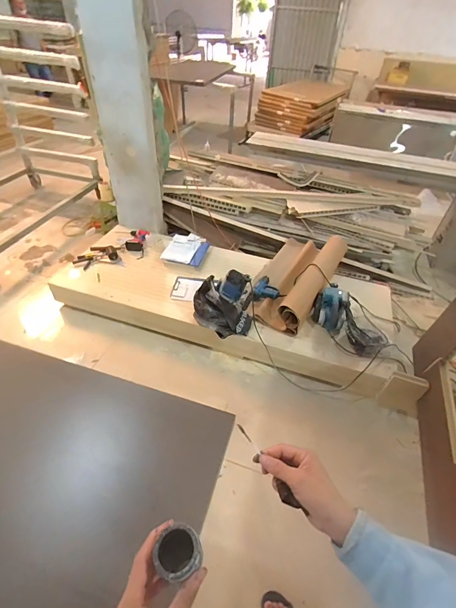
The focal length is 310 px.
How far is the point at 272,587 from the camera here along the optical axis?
1204mm

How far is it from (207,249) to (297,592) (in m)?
1.970

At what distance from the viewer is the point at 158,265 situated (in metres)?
2.287

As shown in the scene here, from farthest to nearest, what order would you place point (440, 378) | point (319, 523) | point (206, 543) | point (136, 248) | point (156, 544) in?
point (136, 248)
point (440, 378)
point (206, 543)
point (319, 523)
point (156, 544)

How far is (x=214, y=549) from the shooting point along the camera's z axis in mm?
1304

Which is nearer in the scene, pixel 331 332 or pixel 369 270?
pixel 331 332

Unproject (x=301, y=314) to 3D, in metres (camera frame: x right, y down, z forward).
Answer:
(0.418, 0.058, 1.793)

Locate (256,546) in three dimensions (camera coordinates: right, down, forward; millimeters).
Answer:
(117, 992, 1287)

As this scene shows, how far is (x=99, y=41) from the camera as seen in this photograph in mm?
1857

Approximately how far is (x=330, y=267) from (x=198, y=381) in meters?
1.456

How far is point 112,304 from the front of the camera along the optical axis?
6.760 feet

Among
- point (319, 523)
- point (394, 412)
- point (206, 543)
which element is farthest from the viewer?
point (394, 412)

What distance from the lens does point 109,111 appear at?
82.63 inches

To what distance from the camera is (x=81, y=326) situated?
220.2 cm

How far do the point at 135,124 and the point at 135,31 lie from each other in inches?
19.22

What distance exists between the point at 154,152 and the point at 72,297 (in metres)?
1.193

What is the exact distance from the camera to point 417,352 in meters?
1.849

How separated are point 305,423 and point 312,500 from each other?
59.61 inches

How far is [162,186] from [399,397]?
2.258 metres

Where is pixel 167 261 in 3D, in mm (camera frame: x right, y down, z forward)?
(-444, -312, 2310)

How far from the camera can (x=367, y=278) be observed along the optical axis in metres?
2.546

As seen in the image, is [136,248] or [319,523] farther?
[136,248]

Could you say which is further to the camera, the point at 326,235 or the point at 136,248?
the point at 326,235
